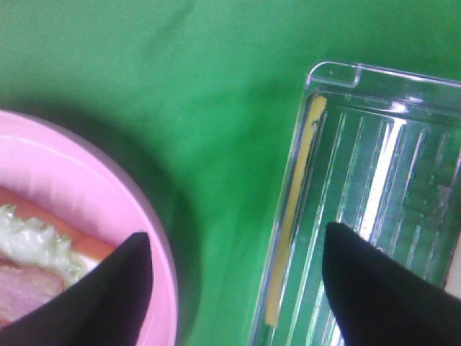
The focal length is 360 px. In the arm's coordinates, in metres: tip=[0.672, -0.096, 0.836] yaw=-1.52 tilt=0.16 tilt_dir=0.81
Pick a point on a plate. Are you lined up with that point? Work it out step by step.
Plate: pixel (52, 167)
Where the gripper would land: (244, 174)
Gap right in the picture ≈ -0.112 m
Gap up in the picture ≈ 0.002 m
Picture right, in the arm's axes = (cos(yaw), sin(yaw)) = (cos(-1.52), sin(-1.52)) = (0.051, -0.999)
Picture up, in the arm's axes = (-sin(yaw), cos(yaw)) = (0.999, 0.051)
Move = gap right * picture right + gap up * picture up = -0.112 * (0.051, -0.999) + 0.002 * (0.999, 0.051) = (-0.004, 0.112) m
Goal = tip + move = (0.672, -0.096) + (-0.004, 0.112) = (0.668, 0.016) m
Distance to move = sqrt((-0.004)^2 + 0.112^2) = 0.112 m
Lined up (within 0.02 m)? 0.112 >= 0.02, so no
